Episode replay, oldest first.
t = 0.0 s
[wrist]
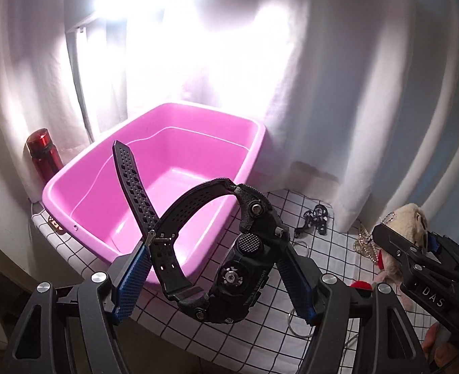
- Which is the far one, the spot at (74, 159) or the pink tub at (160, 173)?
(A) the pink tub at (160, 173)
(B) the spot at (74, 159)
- A
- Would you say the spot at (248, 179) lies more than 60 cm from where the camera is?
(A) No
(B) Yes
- A
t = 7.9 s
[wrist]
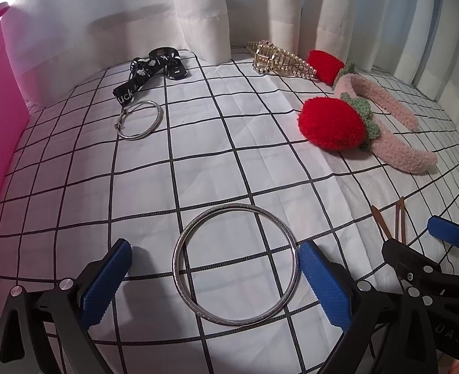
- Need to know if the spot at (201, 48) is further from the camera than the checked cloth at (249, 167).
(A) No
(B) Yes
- B
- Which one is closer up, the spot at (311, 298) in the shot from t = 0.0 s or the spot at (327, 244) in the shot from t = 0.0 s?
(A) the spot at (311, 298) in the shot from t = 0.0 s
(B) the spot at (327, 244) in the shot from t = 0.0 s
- A
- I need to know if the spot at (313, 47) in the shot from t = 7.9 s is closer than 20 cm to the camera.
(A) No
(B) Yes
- A
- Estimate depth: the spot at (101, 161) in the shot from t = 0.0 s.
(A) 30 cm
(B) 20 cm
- A
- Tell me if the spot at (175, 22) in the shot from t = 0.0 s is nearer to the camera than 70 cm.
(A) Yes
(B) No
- A
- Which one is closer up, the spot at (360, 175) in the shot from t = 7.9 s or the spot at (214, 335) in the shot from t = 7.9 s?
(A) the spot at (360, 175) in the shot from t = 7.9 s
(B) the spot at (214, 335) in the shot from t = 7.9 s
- B
